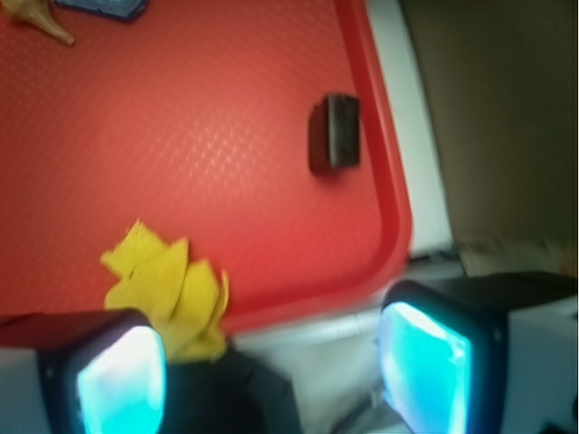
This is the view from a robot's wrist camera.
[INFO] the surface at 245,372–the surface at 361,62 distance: 249 mm
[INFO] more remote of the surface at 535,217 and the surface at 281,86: The surface at 281,86
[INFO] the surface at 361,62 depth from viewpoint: 229 mm
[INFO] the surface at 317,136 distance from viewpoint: 213 mm
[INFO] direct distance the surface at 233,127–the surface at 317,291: 141 mm
